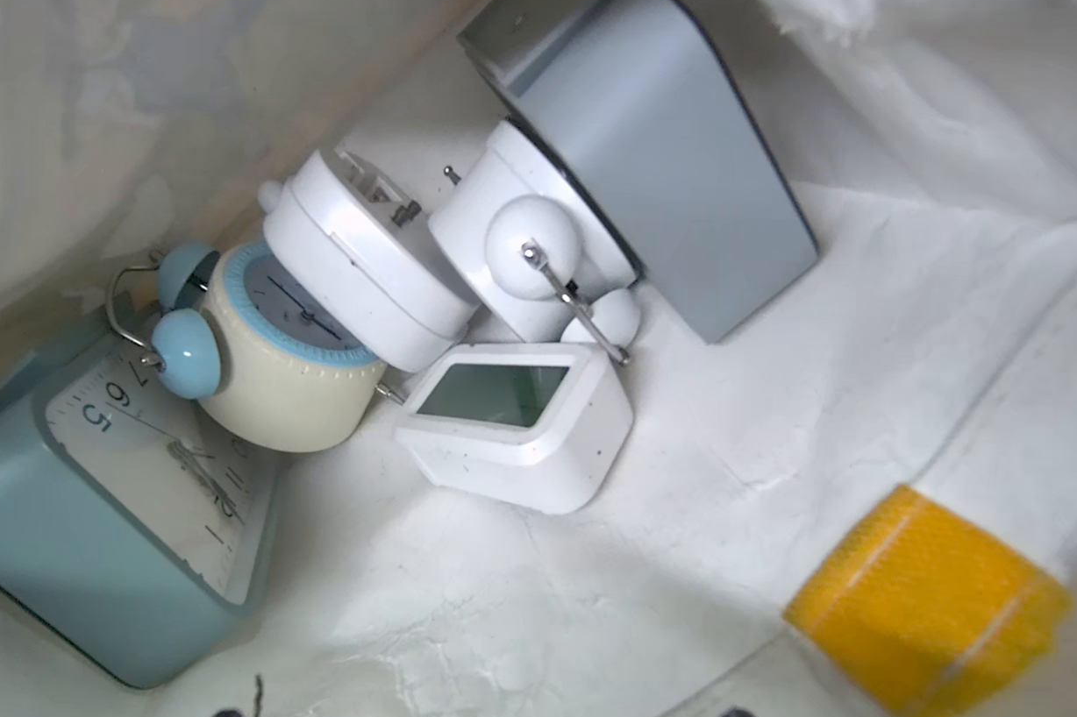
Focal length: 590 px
**Question:** Which is closer to where the photo was taken from, the cream twin-bell alarm clock @ (279, 380) or the white twin-bell clock @ (523, 259)?
**Answer:** the white twin-bell clock

**Question:** Which sits further from the lens, the white round clock @ (369, 259) or the blue square alarm clock @ (84, 525)?
**Answer:** the white round clock

**Question:** What's the range from the camera to the grey wedge-shaped case (inches)?
**Answer:** ~6 inches

**Question:** Could you tell me the width of the white digital alarm clock @ (513, 435) (inches)?
**Answer:** ~2 inches

